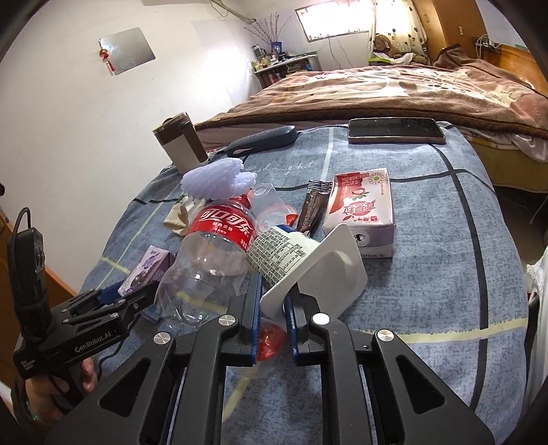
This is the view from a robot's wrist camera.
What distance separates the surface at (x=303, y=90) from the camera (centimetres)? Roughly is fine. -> It's about 100 centimetres away.
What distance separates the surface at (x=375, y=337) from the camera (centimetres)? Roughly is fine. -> It's about 6 centimetres away.
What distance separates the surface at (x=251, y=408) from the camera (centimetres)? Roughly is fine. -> It's about 10 centimetres away.
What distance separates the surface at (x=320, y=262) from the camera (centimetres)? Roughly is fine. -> It's about 10 centimetres away.
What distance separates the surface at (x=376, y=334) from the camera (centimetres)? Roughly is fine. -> It's about 7 centimetres away.
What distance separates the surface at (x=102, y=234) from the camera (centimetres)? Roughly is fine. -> It's about 97 centimetres away.
